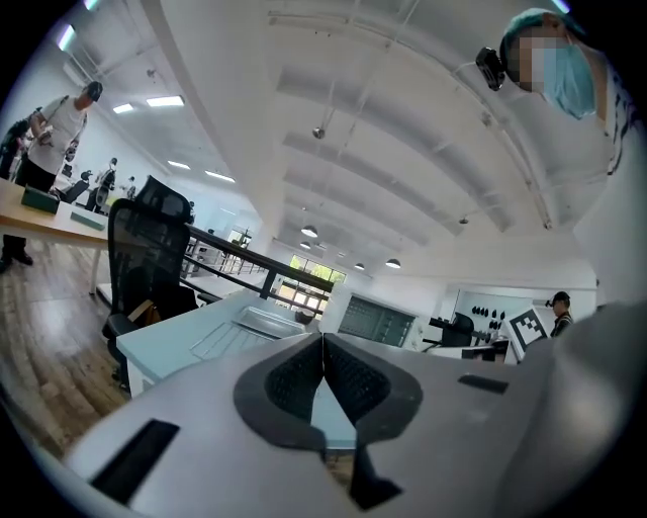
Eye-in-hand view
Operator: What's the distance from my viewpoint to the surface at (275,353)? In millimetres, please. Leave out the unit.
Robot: 76
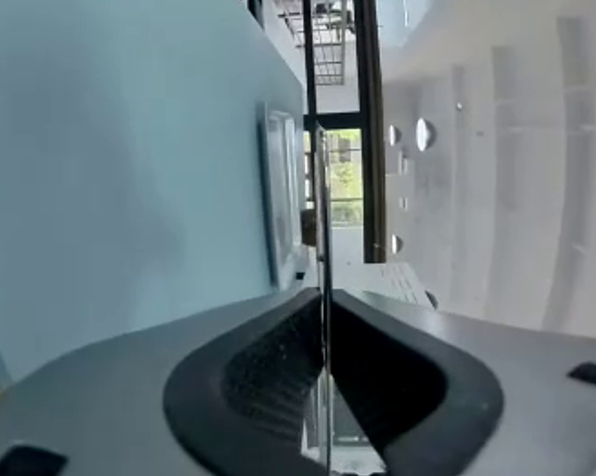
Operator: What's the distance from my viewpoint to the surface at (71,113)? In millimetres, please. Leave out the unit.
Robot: 99
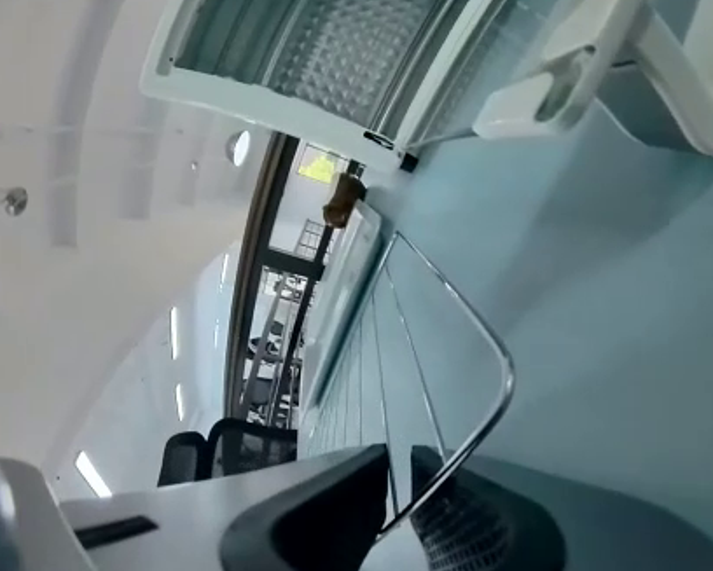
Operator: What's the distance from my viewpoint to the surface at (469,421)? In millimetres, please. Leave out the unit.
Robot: 92
